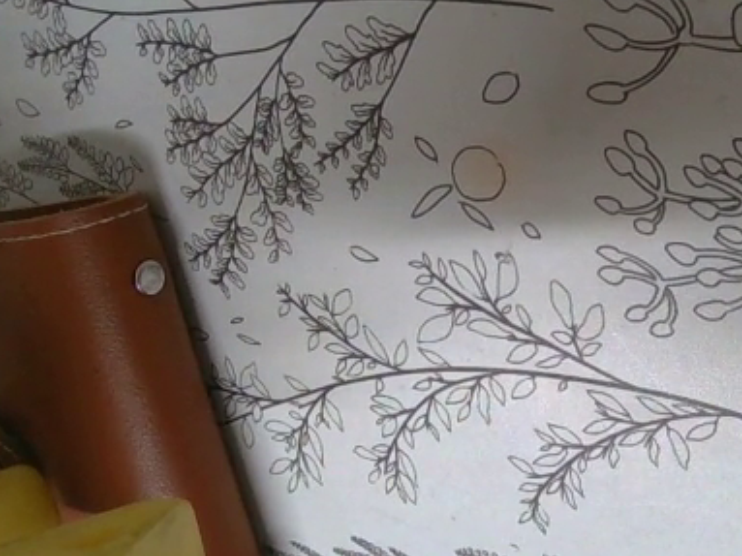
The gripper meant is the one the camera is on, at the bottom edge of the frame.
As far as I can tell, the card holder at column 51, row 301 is 13.8 cm from the camera.
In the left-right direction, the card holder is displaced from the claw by 7.9 cm left.
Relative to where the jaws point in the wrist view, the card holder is 0.3 cm up.
